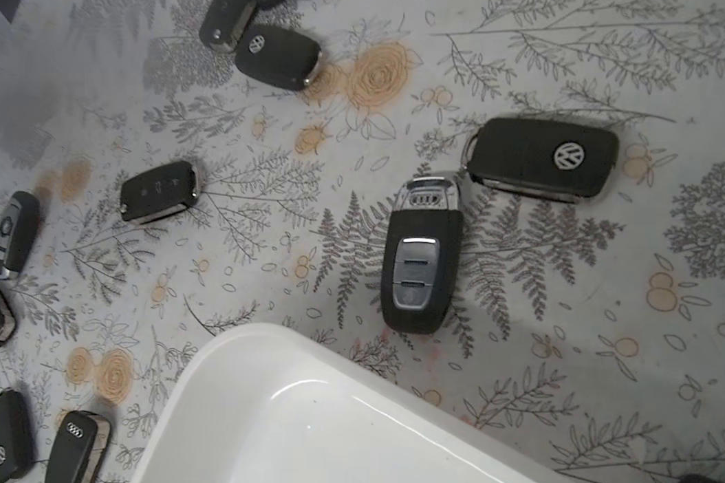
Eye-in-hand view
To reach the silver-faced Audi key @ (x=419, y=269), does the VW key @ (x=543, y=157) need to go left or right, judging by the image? left
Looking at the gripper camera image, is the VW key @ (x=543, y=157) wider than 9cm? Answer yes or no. no
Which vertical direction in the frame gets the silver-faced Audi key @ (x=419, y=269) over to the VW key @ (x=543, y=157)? up
